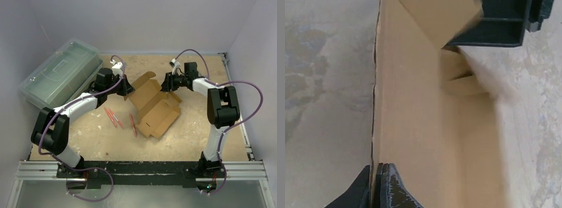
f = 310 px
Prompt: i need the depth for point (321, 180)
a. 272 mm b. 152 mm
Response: a. 272 mm

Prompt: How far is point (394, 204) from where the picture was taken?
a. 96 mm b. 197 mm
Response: a. 96 mm

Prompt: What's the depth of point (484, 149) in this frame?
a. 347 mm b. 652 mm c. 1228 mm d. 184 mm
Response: a. 347 mm

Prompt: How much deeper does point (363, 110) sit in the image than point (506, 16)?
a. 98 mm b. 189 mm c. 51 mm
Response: c. 51 mm

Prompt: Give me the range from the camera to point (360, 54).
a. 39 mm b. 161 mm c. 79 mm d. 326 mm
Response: d. 326 mm

